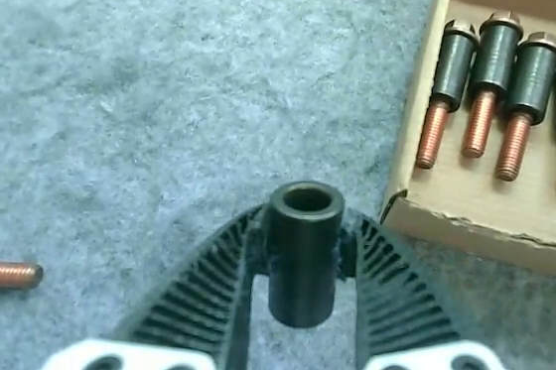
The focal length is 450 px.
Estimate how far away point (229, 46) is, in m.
0.23
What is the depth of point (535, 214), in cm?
19.3
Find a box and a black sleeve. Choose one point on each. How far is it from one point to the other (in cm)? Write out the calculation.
Box: pixel (497, 237), depth ≈ 14.4 cm
Black sleeve: pixel (303, 247), depth ≈ 11.3 cm
Gap across the image ≈ 6.1 cm
Depth gap = 14.4 - 11.3 = 3.1 cm
Total distance = √(gap across the image² + depth gap²) = √(6.1² + 3.1²) = 6.8 cm
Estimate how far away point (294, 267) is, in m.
0.12
